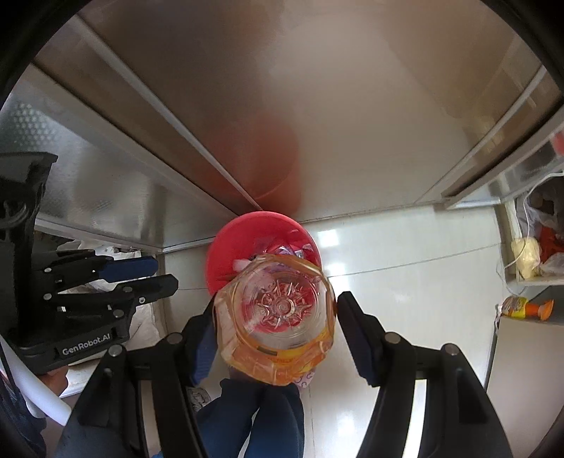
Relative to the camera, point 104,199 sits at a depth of 21.8 cm.
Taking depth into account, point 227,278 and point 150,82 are 39.0 cm apart.
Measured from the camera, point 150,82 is 9.2 cm away.
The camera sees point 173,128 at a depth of 14.6 cm.
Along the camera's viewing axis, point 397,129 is 18.6 cm out.
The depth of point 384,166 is 27.7 cm.
